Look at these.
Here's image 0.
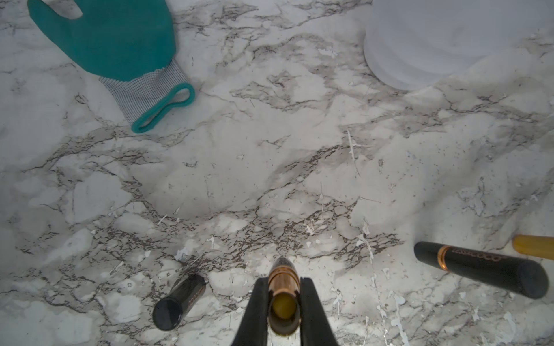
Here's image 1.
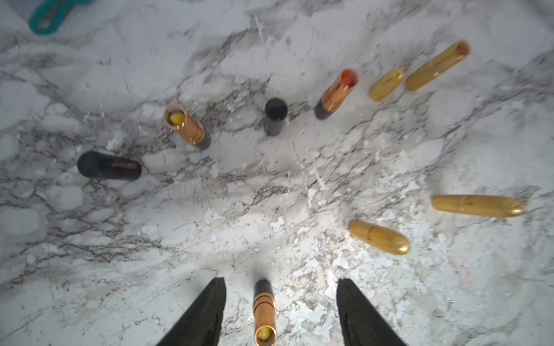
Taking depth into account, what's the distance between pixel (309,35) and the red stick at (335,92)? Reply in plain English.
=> Best guess: 101 mm.
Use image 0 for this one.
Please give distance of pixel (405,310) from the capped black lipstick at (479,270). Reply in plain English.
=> I get 78 mm.
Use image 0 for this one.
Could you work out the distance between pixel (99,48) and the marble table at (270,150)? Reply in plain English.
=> Somewhere around 188 mm.
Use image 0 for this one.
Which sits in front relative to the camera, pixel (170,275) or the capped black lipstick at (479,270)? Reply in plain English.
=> That would be the capped black lipstick at (479,270).
